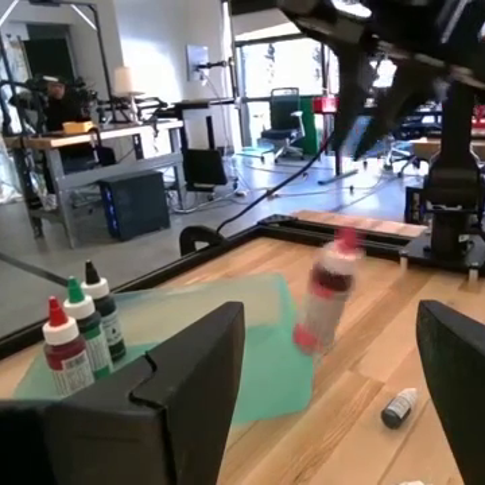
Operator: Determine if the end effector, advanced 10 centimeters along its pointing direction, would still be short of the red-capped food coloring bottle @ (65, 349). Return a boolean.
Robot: True
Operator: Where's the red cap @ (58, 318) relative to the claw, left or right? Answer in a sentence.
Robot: In this image, the red cap @ (58, 318) sits on the gripper's left.
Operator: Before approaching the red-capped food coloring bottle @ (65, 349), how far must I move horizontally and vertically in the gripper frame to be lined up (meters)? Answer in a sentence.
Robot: To center the red-capped food coloring bottle @ (65, 349) on the tool axis, the gripper moves 0.214 meters to the left and 0.162 meters down.
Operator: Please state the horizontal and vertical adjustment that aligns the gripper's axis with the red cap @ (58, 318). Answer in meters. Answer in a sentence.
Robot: To center the red cap @ (58, 318) on the tool axis, the gripper moves 0.219 meters to the left and 0.135 meters down.
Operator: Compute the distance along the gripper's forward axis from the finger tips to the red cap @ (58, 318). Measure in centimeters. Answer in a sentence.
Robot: The axial distance from the jaws to the red cap @ (58, 318) is 24.2 centimeters.
